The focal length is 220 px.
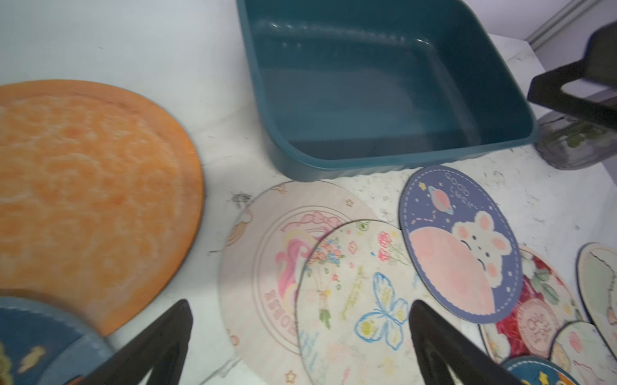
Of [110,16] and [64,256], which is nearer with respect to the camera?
[64,256]

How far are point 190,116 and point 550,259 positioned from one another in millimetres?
497

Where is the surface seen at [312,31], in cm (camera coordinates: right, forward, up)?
(1.0, 30.1, 20.7)

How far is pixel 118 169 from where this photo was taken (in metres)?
0.18

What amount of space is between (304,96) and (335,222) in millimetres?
150

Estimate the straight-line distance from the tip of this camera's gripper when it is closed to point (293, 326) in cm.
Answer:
11.1

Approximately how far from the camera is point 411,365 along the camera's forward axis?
0.667 ft

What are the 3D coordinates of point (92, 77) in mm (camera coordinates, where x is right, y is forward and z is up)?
(-207, 210, 102)

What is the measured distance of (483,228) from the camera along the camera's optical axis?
286mm

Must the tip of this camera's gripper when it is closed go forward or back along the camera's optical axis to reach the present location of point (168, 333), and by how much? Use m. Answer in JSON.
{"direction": "back", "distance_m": 0.021}

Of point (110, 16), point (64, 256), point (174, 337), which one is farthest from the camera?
point (110, 16)

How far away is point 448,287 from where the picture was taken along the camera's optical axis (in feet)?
0.79

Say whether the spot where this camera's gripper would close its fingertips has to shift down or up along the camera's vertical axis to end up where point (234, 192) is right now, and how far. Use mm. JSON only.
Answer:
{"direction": "up", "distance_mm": 48}

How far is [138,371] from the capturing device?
0.06 meters

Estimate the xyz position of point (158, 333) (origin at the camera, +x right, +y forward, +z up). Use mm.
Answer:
(-47, 70, -44)

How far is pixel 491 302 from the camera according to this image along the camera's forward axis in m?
0.25

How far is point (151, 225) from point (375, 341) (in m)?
0.22

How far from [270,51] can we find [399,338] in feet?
1.11

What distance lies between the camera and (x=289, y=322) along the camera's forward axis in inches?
7.38

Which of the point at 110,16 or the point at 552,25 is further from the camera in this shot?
the point at 552,25

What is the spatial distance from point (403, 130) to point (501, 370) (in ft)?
0.91

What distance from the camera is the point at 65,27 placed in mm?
219

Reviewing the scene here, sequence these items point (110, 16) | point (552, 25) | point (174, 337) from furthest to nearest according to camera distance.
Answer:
point (552, 25)
point (110, 16)
point (174, 337)

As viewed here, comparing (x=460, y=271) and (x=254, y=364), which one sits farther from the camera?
(x=460, y=271)

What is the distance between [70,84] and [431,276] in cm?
39.9

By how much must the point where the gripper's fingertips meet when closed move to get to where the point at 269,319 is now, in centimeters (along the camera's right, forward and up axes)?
(-3.1, 8.9, -5.3)

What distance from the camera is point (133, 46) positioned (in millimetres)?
233
